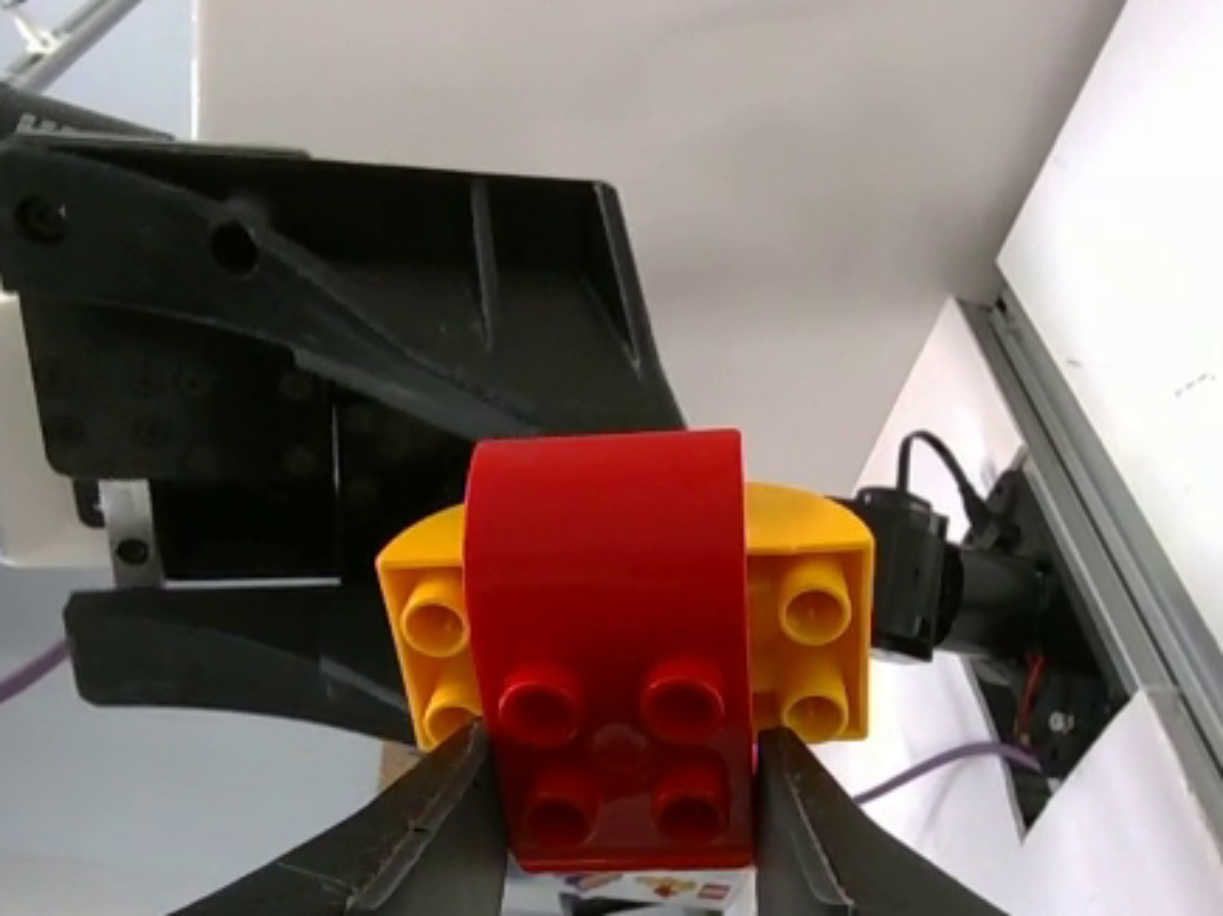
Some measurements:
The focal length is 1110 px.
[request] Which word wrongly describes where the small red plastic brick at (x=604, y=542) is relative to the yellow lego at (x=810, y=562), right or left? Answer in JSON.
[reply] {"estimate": "right"}
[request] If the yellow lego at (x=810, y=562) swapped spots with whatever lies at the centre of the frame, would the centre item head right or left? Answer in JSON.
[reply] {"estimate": "right"}
